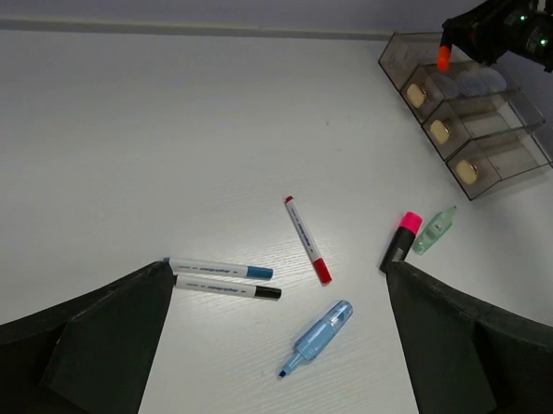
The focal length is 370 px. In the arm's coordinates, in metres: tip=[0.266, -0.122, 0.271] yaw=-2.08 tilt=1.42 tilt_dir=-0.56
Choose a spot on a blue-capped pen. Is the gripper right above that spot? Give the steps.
Blue-capped pen: pixel (219, 270)
Where the gripper would land: (213, 369)
Gap right in the picture ≈ -0.005 m
Gap up in the picture ≈ 0.103 m
Picture right, in the arm's axes = (cos(yaw), sin(yaw)) = (cos(-2.08), sin(-2.08)) = (-0.487, -0.873)
Picture up, in the arm's axes = (-sin(yaw), cos(yaw)) = (0.873, -0.487)
Move = gap right · picture right + gap up · picture up = -0.005 · (-0.487, -0.873) + 0.103 · (0.873, -0.487) = (0.092, -0.046) m
Target = tip + move = (0.266, -0.122) + (0.092, -0.046) = (0.358, -0.168) m
Length of the move = √(0.092² + (-0.046)²) = 0.103 m
Lined up (within 0.02 m)? 0.103 ≥ 0.02, so no
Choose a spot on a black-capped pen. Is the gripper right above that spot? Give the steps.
Black-capped pen: pixel (227, 289)
Where the gripper would land: (213, 369)
Gap right in the picture ≈ 0.007 m
Gap up in the picture ≈ 0.082 m
Picture right, in the arm's axes = (cos(yaw), sin(yaw)) = (cos(-2.08), sin(-2.08)) = (-0.487, -0.873)
Picture up, in the arm's axes = (-sin(yaw), cos(yaw)) = (0.873, -0.487)
Move = gap right · picture right + gap up · picture up = 0.007 · (-0.487, -0.873) + 0.082 · (0.873, -0.487) = (0.068, -0.046) m
Target = tip + move = (0.266, -0.122) + (0.068, -0.046) = (0.334, -0.168) m
Length of the move = √(0.068² + (-0.046)²) = 0.082 m
Lined up (within 0.02 m)? 0.082 ≥ 0.02, so no
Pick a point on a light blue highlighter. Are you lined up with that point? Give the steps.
Light blue highlighter: pixel (318, 337)
Where the gripper would land: (213, 369)
Gap right in the picture ≈ 0.109 m
Gap up in the picture ≈ 0.036 m
Picture right, in the arm's axes = (cos(yaw), sin(yaw)) = (cos(-2.08), sin(-2.08)) = (-0.487, -0.873)
Picture up, in the arm's axes = (-sin(yaw), cos(yaw)) = (0.873, -0.487)
Move = gap right · picture right + gap up · picture up = 0.109 · (-0.487, -0.873) + 0.036 · (0.873, -0.487) = (-0.022, -0.113) m
Target = tip + move = (0.266, -0.122) + (-0.022, -0.113) = (0.244, -0.235) m
Length of the move = √((-0.022)² + (-0.113)²) = 0.115 m
Lined up (within 0.02 m)? 0.115 ≥ 0.02, so no
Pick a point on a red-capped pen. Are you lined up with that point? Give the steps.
Red-capped pen: pixel (307, 239)
Where the gripper would land: (213, 369)
Gap right in the picture ≈ 0.099 m
Gap up in the picture ≈ 0.156 m
Picture right, in the arm's axes = (cos(yaw), sin(yaw)) = (cos(-2.08), sin(-2.08)) = (-0.487, -0.873)
Picture up, in the arm's axes = (-sin(yaw), cos(yaw)) = (0.873, -0.487)
Move = gap right · picture right + gap up · picture up = 0.099 · (-0.487, -0.873) + 0.156 · (0.873, -0.487) = (0.088, -0.162) m
Target = tip + move = (0.266, -0.122) + (0.088, -0.162) = (0.354, -0.284) m
Length of the move = √(0.088² + (-0.162)²) = 0.184 m
Lined up (within 0.02 m)? 0.184 ≥ 0.02, so no
